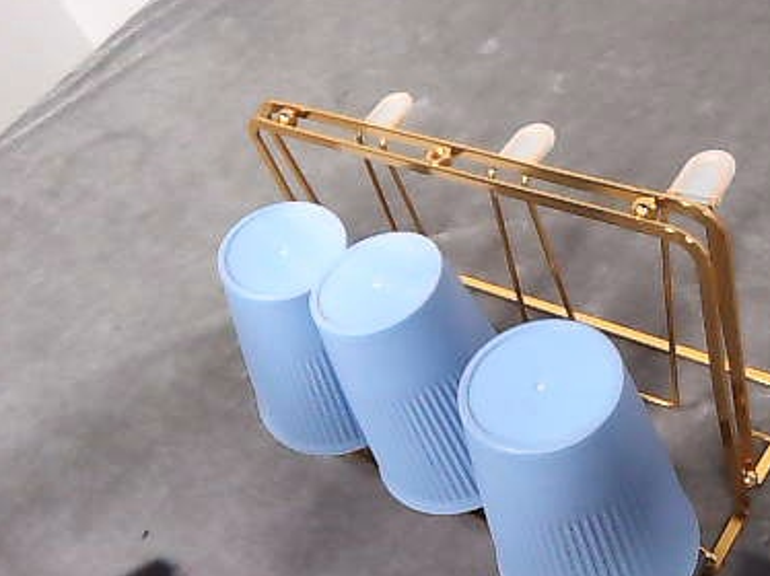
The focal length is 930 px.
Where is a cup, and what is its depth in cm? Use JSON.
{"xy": [591, 515], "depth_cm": 30.5}
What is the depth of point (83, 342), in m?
0.637
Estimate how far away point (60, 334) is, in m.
0.651
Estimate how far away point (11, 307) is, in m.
0.690
